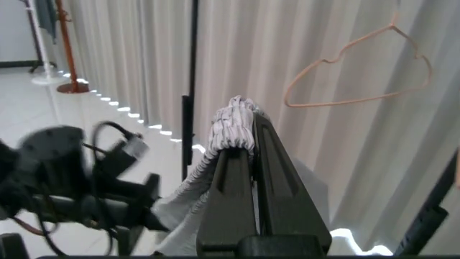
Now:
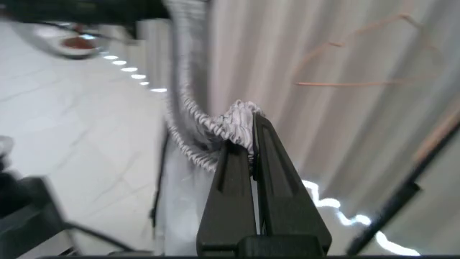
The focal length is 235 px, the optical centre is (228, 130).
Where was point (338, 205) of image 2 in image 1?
[350, 235]
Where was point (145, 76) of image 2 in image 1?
[139, 115]
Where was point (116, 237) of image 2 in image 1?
out of view
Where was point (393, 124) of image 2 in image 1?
[396, 141]
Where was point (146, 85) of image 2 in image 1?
[143, 122]
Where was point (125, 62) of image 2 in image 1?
[118, 103]
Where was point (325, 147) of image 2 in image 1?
[329, 172]
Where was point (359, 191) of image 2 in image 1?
[371, 217]
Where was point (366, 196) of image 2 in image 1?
[380, 222]
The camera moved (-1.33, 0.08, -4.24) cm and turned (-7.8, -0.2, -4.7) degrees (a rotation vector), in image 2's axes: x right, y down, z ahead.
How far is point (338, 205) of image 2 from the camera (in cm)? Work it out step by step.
Same point in image 1: (350, 235)
Lens distortion: small
With the camera's turn undone = (350, 235) rotated by (7.8, 0.2, 4.7) degrees = (337, 208)
Shift in y = 208 − 205 = 3 px, too small to triangulate
Estimated depth ≈ 137.0 cm
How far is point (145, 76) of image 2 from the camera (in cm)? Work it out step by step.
Same point in image 1: (139, 115)
Lens distortion: small
With the camera's turn undone = (139, 115) rotated by (7.8, 0.2, 4.7) degrees = (141, 75)
Shift in x = 141 − 145 = -4 px, too small to triangulate
Estimated depth ≈ 228.7 cm
